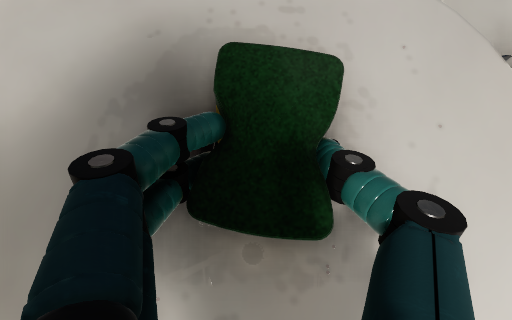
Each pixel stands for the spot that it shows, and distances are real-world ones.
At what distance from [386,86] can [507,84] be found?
0.075 meters

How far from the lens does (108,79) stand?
158mm

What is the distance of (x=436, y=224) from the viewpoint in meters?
0.072

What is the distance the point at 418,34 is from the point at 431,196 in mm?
132

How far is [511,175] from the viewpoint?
13.8 centimetres

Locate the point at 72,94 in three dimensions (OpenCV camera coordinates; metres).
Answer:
(-0.119, -0.042, 0.156)

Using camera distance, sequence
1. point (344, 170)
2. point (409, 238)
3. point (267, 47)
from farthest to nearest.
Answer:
point (267, 47) > point (344, 170) > point (409, 238)

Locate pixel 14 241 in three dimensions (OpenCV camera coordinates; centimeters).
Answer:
(-13.6, 4.6, 13.5)

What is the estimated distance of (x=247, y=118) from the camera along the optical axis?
4.55 inches

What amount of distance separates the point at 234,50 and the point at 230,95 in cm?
2.5

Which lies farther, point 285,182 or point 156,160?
point 285,182

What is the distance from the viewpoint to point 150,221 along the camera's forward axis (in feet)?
0.300

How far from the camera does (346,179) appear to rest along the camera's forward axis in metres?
0.100

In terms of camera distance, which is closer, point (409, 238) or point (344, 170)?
point (409, 238)

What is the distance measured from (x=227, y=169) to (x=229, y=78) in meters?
0.046

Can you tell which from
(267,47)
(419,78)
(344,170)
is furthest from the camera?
(419,78)

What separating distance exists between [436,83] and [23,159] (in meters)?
0.260

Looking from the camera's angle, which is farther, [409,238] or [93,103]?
[93,103]

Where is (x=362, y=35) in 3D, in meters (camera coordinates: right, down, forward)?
(0.071, -0.084, 0.161)

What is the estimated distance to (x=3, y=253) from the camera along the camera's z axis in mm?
134

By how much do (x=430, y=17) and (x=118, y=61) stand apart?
0.698 ft

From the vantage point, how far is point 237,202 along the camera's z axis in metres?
0.105

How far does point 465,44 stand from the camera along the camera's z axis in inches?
6.22
